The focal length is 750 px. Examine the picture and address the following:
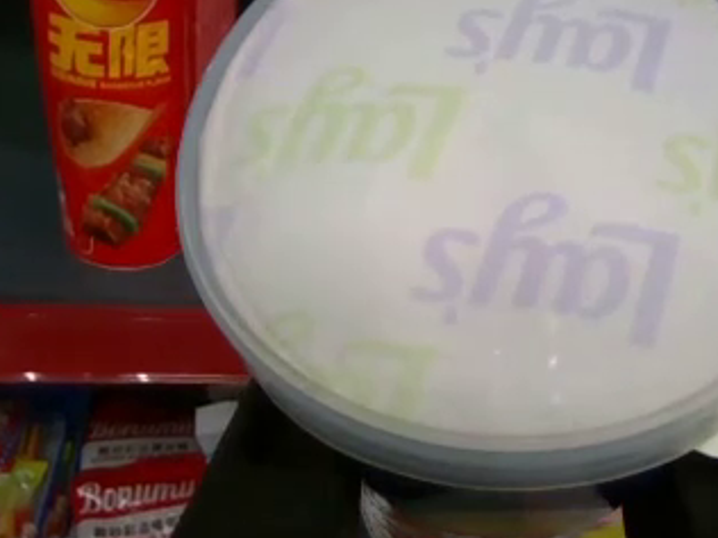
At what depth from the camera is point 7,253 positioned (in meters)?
0.411

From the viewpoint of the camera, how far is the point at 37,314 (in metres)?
0.385

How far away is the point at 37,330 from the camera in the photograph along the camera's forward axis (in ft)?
1.268

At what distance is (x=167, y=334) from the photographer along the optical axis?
39.7 cm

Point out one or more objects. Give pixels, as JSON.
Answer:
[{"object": "clear-lidded can", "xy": [512, 182]}]

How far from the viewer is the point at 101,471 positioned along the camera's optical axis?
749 millimetres

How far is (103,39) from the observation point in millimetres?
328

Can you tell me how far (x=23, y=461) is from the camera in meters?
0.746

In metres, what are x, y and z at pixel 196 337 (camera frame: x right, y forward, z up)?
(-0.084, 0.400, -0.036)

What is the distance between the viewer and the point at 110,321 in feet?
1.282
